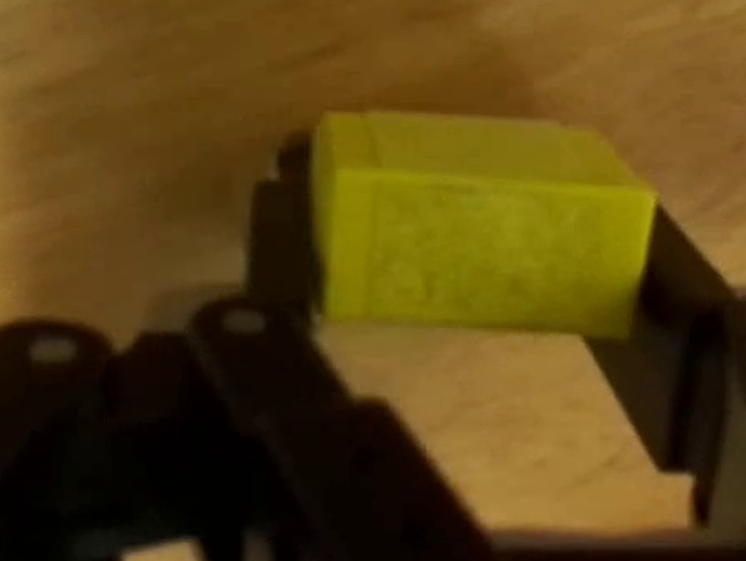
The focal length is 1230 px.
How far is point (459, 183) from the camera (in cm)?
13.9
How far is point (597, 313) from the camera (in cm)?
14.3
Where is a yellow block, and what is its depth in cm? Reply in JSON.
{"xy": [490, 253], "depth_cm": 14.1}
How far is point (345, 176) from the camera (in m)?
0.139
